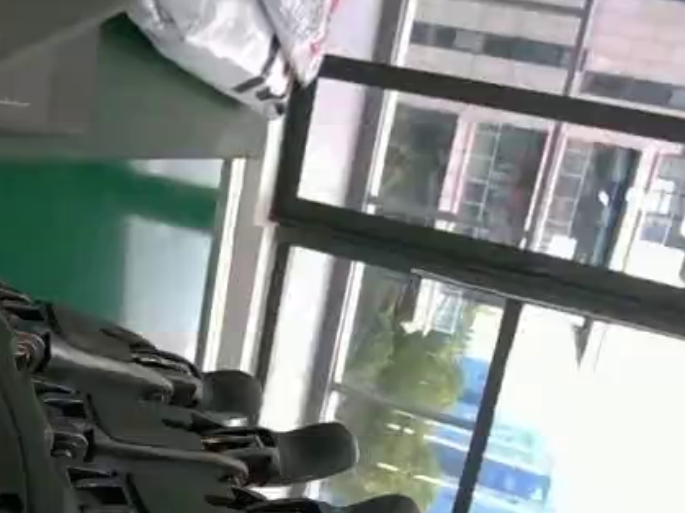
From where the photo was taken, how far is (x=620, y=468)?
8.521 feet

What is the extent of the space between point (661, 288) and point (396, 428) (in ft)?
3.670

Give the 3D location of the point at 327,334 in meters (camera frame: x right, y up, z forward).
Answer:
(-0.061, -0.317, 2.872)

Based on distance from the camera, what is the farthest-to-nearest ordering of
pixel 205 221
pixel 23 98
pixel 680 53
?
pixel 680 53 → pixel 205 221 → pixel 23 98

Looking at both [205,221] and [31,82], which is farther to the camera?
[205,221]

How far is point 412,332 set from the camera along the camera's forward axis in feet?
9.123

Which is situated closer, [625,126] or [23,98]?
[23,98]

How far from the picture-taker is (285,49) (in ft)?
2.133

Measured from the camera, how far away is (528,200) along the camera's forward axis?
8.690 ft

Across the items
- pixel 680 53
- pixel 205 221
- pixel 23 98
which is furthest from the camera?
pixel 680 53

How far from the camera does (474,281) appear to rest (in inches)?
105.68

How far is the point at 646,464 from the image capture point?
8.438 feet

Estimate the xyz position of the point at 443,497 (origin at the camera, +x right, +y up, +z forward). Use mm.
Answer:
(401, -957, 2780)

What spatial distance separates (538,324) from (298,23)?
2212 millimetres

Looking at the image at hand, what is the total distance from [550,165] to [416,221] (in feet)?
1.743

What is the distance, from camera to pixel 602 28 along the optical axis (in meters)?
2.572

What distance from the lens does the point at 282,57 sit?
66.6cm

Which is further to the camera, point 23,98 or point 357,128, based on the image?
point 357,128

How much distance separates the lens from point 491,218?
2.686m

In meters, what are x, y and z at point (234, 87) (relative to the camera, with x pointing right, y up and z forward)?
(-0.098, 0.153, 0.645)

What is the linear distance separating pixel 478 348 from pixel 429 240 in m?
0.453

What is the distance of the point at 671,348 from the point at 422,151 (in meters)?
1.151

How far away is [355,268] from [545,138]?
86.4cm
